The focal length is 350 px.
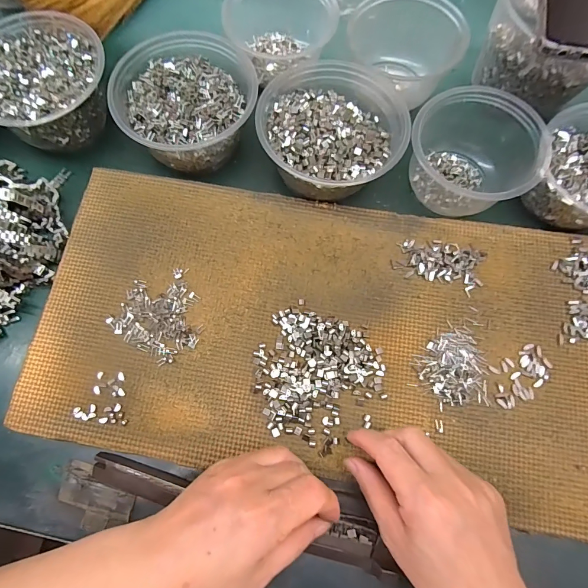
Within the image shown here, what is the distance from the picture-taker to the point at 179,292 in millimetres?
317

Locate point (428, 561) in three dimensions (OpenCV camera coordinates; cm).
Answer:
(8.0, 16.1, 20.2)

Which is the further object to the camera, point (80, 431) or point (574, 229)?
point (574, 229)

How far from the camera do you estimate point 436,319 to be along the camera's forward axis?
0.332 meters

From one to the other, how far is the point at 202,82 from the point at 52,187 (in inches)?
7.23

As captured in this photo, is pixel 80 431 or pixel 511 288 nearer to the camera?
pixel 80 431

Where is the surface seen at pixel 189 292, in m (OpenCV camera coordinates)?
(-0.099, 0.001, 0.320)

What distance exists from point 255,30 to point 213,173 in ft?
0.588

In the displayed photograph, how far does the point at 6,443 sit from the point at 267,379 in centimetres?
23.0

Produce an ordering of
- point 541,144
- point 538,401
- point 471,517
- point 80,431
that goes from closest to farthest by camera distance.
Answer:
point 471,517 → point 80,431 → point 538,401 → point 541,144

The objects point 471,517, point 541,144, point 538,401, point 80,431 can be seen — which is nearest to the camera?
point 471,517

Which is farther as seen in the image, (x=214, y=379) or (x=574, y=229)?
(x=574, y=229)

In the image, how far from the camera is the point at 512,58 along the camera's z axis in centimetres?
38.5

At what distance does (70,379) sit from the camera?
0.280 meters

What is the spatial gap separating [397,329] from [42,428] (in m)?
0.320

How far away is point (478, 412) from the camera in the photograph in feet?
0.996

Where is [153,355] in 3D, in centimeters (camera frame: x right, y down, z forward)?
(-12.5, 5.6, 29.5)

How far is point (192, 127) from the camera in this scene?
33.8 centimetres

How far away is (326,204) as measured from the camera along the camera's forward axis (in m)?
0.367

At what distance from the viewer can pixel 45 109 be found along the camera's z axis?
1.052 ft

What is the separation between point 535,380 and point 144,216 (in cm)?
38.6

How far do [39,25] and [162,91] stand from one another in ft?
0.479

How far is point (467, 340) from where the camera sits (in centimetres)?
32.6
